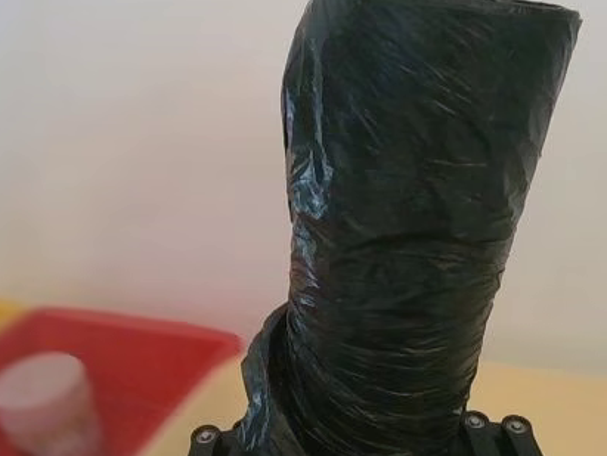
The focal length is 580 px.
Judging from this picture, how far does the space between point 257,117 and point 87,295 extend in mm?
229

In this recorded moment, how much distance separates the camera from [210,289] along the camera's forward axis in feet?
1.443

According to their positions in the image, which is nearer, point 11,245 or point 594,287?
point 594,287

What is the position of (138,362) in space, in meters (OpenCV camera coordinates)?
(-0.121, 0.099, 0.425)

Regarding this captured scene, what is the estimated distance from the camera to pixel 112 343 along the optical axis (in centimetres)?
43.1

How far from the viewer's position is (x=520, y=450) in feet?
0.435

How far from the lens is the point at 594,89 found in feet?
1.032

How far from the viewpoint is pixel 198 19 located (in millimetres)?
362

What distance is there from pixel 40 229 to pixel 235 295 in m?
0.175

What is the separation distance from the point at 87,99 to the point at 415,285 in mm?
371

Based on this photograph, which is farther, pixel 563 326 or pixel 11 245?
pixel 11 245

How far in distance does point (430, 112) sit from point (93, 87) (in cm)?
37.1

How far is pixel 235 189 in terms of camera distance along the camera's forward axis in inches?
15.87

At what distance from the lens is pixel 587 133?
0.324 metres

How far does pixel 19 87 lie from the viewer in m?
0.422

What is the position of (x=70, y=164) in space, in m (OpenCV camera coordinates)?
(-0.172, -0.046, 0.436)

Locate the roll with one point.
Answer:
(409,266)
